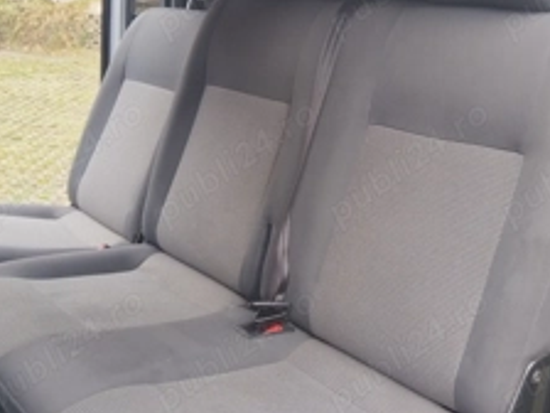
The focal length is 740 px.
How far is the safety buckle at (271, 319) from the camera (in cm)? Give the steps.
Edge pixels: (244, 327), (293, 327)
Actual size: about 8.7 cm
Size in pixels = 293 - 244 = 49 px
Depth = focal length * actual size / size in pixels = 740 * 8.7 / 49 = 131.4 cm
